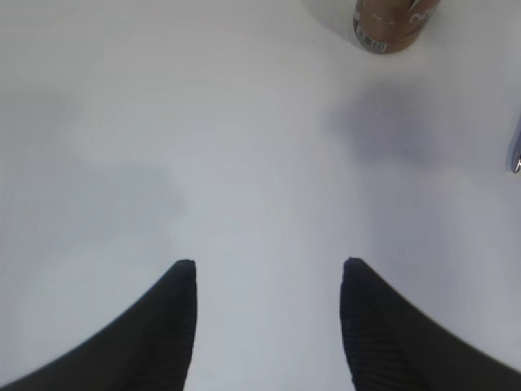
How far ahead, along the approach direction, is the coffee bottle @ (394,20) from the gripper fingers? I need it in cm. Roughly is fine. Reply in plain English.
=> Counting only the direction the gripper points, the coffee bottle @ (394,20) is ahead of the jaw tips by 21 centimetres.
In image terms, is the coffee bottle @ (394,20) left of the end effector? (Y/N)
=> N
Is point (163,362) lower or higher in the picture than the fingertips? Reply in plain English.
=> In the picture, point (163,362) appears lower than the fingertips.
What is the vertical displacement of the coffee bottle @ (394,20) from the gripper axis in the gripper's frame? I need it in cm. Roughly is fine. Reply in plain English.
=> In the gripper's frame, the coffee bottle @ (394,20) sits relative to its pointing line, up or down, at 8 centimetres up.
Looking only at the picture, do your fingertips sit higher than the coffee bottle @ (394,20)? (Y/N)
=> N.
